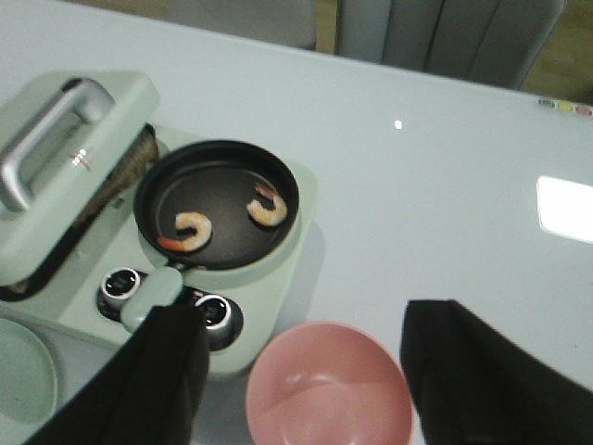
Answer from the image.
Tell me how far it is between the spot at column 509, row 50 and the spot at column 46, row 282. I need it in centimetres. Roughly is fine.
103 centimetres
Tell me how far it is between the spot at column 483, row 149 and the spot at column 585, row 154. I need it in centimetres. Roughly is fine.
15 centimetres
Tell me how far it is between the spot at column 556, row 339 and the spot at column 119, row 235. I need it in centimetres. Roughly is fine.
45 centimetres
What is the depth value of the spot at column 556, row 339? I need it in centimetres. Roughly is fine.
47 centimetres
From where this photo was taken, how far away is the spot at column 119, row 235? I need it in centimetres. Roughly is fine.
45 centimetres
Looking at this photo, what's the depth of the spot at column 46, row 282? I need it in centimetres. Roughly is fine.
41 centimetres
